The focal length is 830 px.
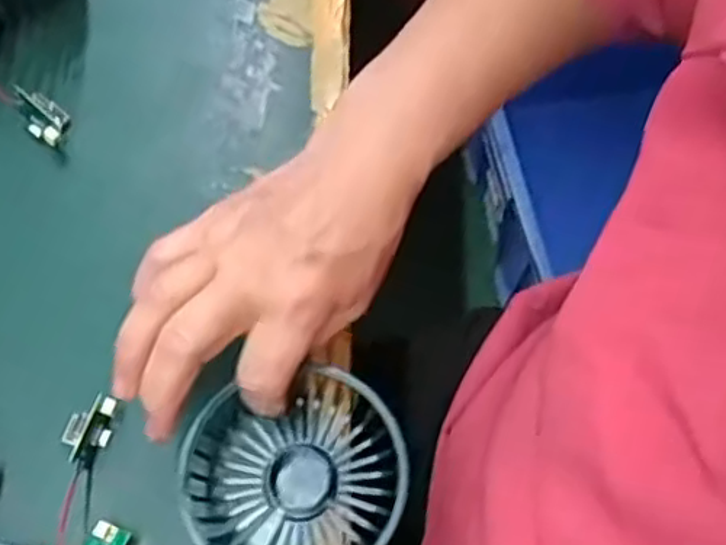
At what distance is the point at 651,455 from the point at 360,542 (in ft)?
0.408

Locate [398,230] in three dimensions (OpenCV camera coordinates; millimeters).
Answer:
(14, -17, 330)

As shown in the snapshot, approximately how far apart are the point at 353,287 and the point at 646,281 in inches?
4.28

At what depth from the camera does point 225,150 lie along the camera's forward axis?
1.369 feet

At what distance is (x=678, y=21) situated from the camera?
1.182 feet

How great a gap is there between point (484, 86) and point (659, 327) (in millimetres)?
128

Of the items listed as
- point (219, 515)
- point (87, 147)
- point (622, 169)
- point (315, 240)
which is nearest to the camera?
point (315, 240)

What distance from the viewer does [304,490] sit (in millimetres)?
347

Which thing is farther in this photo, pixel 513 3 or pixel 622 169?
pixel 622 169

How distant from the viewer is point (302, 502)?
0.345 metres

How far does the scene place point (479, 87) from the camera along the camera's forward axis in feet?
1.154

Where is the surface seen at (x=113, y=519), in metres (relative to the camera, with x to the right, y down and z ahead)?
(-0.105, 0.104, 0.348)

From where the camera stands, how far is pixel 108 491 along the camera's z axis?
35.2 centimetres

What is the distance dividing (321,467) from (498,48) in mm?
193

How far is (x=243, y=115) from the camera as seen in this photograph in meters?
0.423

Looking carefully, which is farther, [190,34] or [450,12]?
[190,34]

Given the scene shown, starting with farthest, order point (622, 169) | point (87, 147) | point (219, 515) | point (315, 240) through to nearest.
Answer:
point (622, 169) > point (87, 147) > point (219, 515) > point (315, 240)

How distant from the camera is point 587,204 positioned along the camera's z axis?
3.453ft

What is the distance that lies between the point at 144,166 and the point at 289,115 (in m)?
0.077

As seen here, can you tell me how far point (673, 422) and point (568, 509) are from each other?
0.190ft

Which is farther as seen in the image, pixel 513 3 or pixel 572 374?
pixel 513 3

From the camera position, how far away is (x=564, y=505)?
1.035 feet

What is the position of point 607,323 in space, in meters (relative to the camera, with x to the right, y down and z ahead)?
(0.093, 0.019, 0.311)
